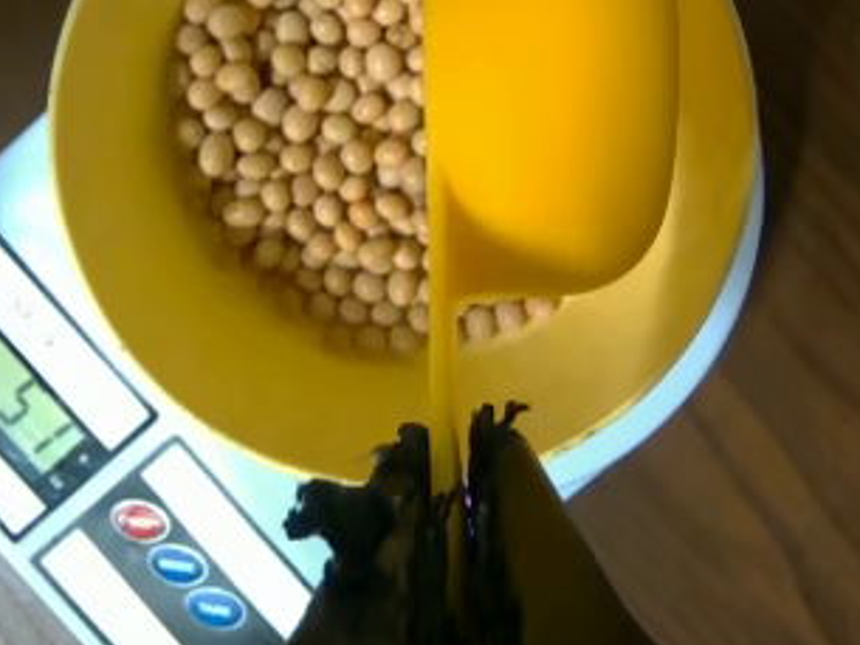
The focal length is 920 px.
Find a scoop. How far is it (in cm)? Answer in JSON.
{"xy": [554, 35], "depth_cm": 9.7}
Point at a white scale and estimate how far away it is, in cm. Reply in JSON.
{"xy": [128, 511], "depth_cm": 22.7}
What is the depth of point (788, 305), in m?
0.233
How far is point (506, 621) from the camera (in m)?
0.063
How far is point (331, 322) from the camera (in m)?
0.194
